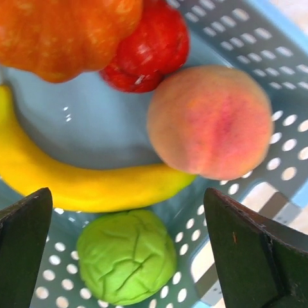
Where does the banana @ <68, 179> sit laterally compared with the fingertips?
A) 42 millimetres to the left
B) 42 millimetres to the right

A)

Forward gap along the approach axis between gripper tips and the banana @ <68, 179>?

31 millimetres.

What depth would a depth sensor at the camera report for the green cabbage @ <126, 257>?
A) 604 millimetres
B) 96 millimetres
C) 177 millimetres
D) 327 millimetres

C)

